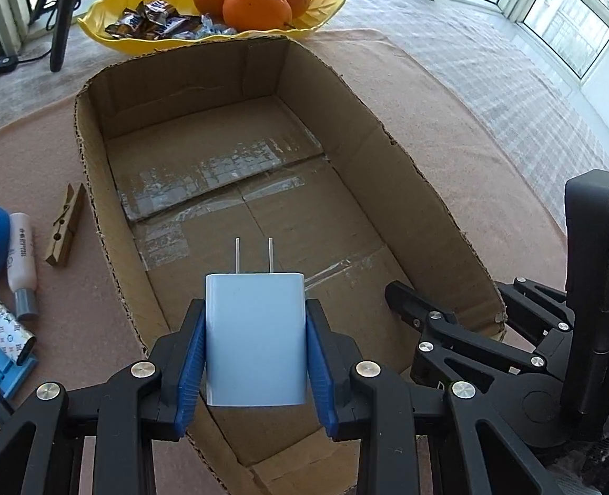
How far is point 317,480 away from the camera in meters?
0.118

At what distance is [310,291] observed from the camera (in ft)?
0.635

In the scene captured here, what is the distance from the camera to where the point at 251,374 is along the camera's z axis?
0.332ft

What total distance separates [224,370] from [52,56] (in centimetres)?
34.7

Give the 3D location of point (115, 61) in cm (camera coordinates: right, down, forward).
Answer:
(-18.7, -18.9, 24.8)

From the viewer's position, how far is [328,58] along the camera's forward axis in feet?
1.045

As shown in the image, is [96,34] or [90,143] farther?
[96,34]

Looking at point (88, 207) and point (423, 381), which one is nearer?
point (423, 381)

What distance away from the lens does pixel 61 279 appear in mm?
158

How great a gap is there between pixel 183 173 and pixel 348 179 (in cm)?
11.8

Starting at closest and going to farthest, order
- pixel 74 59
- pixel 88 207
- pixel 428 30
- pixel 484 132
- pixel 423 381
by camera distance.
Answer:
pixel 423 381 → pixel 88 207 → pixel 74 59 → pixel 484 132 → pixel 428 30

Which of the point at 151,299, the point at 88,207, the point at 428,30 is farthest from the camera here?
the point at 428,30

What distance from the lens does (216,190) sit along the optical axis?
0.205 m

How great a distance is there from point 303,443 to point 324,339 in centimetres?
9.9

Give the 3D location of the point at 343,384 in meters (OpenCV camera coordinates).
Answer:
(0.011, 0.035, 0.078)

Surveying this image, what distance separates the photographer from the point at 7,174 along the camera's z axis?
0.169m

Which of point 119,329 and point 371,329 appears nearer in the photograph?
point 119,329

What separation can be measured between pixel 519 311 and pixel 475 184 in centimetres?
16.8

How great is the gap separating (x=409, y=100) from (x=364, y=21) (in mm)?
203

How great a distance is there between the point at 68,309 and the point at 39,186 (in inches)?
4.01

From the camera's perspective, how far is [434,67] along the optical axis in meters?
0.391

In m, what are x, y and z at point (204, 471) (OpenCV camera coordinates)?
(-0.049, 0.124, 0.140)

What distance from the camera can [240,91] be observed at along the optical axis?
0.782 ft
